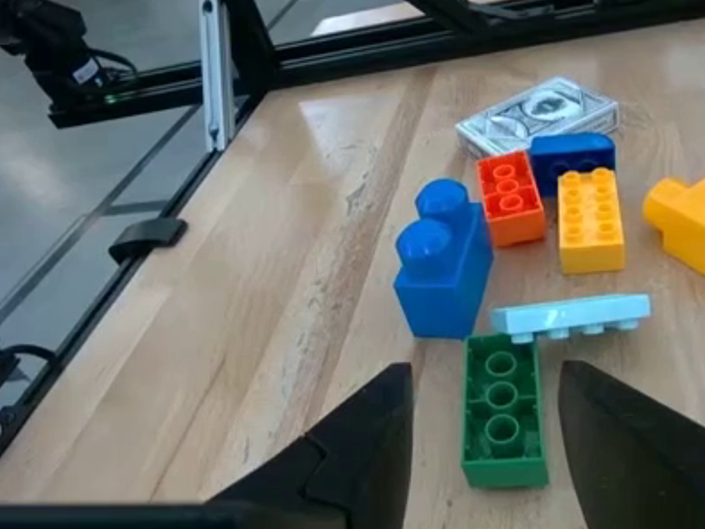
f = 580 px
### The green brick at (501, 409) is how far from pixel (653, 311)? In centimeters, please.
I'd say 9.8 centimeters.

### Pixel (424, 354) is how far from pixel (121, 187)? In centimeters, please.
I'd say 250.0 centimeters.

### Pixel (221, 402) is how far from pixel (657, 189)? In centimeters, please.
I'd say 25.1 centimeters.

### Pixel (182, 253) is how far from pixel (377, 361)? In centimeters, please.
I'd say 20.1 centimeters.

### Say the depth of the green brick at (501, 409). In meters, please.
0.224 meters from the camera.

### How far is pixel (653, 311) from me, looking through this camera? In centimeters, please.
I'd say 26.0 centimeters.

